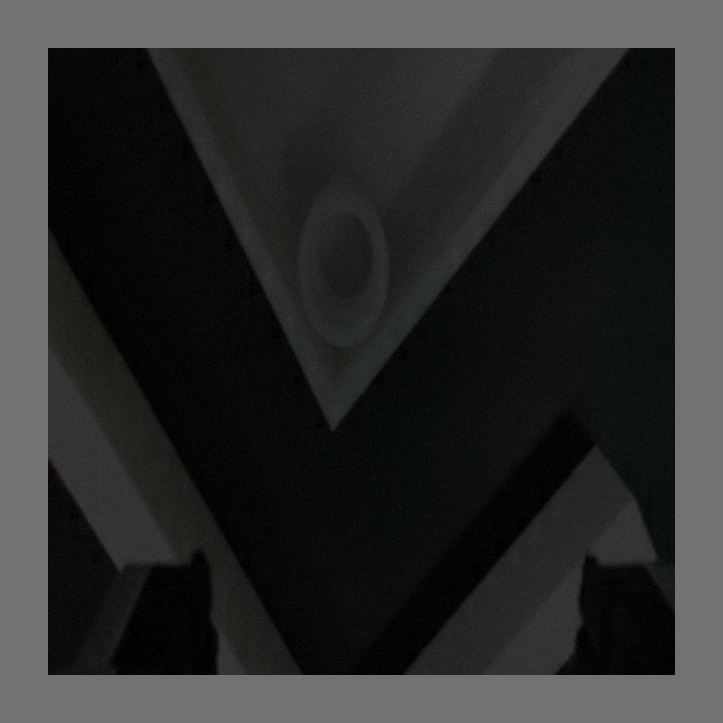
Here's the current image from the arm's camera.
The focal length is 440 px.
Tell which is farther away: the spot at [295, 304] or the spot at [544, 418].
spot at [544, 418]
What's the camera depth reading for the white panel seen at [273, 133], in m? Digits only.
0.173
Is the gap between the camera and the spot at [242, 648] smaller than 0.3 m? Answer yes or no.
yes
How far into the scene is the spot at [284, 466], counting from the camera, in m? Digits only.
0.196
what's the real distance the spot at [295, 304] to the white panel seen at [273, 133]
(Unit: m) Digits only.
0.042
